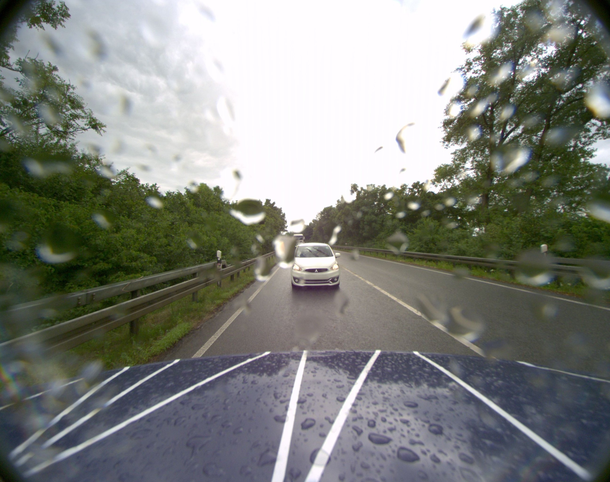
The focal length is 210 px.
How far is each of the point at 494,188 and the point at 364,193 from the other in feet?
53.0

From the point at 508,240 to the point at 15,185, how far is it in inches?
671

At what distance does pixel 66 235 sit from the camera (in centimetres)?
403

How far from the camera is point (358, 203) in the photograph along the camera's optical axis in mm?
32328

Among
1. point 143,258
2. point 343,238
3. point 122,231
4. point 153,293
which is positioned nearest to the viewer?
point 153,293

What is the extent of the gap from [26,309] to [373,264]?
46.3ft

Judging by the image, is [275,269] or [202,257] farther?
[275,269]

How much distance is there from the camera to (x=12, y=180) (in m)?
4.79

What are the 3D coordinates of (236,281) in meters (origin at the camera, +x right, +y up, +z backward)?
(-3.01, -1.64, -9.25)

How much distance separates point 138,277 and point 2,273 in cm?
233

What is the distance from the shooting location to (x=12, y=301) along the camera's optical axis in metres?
3.26

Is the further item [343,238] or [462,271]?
[343,238]

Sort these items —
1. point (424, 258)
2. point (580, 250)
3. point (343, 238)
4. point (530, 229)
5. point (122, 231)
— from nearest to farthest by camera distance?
point (122, 231)
point (580, 250)
point (530, 229)
point (424, 258)
point (343, 238)

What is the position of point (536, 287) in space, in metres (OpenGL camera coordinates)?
(7.63, -1.45, -7.10)

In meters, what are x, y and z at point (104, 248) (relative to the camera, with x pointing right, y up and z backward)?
(-4.35, -0.12, -4.61)

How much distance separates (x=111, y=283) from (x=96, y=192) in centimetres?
557

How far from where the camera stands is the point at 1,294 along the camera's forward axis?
291 centimetres

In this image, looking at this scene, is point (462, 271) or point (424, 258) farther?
point (424, 258)

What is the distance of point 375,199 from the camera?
35.3 m

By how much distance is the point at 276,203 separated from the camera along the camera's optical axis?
49388mm

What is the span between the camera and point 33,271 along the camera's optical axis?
3.52m

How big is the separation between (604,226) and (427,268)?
6001 millimetres

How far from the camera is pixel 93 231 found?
4.35 meters
